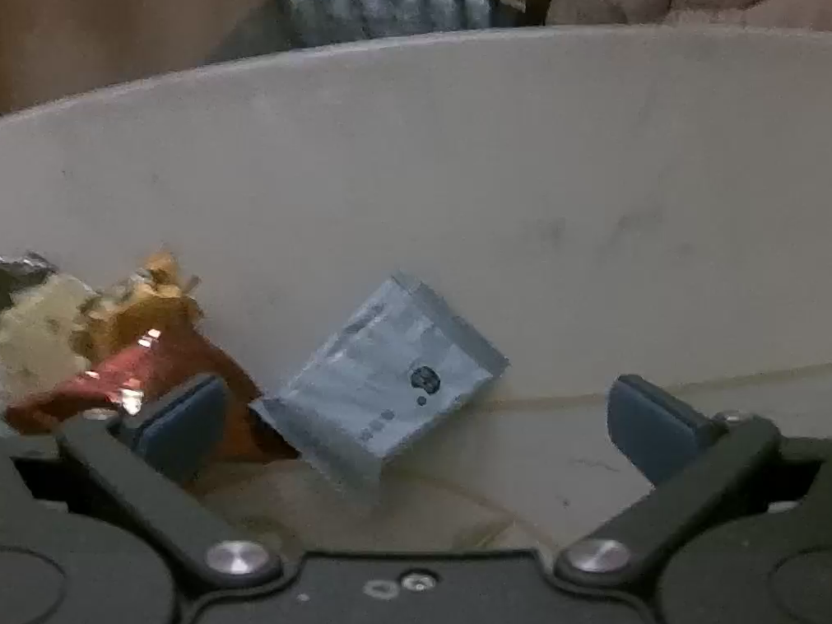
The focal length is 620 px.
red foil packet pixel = [138, 378]
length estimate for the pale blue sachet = 8cm
